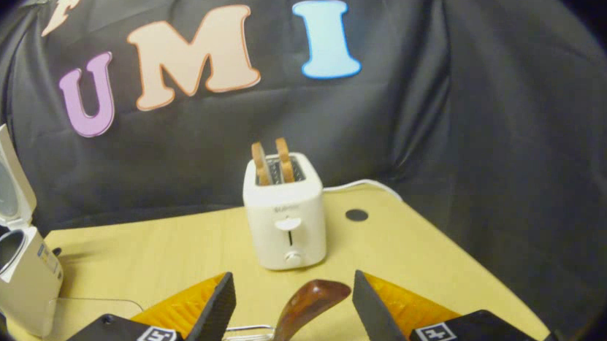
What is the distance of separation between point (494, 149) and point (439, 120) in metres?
0.226

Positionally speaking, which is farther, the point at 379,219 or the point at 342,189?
the point at 342,189

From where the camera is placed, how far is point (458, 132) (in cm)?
67.3

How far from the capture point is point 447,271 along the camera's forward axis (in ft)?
1.094

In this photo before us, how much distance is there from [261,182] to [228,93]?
0.373m

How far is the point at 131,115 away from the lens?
0.557 metres

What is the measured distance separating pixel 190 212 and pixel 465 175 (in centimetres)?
94.4

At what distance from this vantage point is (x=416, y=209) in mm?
774

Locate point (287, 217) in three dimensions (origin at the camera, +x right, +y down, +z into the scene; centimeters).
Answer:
(-2.3, 7.8, 33.8)

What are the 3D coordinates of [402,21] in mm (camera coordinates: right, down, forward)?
(332, -569, 581)

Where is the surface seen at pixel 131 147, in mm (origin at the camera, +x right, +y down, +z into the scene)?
(-535, -92, 588)

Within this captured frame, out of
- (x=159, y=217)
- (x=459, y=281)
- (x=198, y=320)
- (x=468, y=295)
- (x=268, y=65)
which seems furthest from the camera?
(x=159, y=217)

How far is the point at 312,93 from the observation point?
64.1 centimetres

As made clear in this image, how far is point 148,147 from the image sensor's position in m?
0.605

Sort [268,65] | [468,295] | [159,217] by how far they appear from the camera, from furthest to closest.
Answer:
[159,217] → [268,65] → [468,295]

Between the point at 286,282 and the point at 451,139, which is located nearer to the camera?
the point at 286,282

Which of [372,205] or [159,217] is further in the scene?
[159,217]

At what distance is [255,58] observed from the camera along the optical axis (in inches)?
23.16

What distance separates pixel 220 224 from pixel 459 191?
0.778 metres

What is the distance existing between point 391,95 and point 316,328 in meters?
0.688

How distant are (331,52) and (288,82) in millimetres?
165

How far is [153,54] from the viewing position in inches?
20.09

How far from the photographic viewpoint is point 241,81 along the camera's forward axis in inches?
23.81
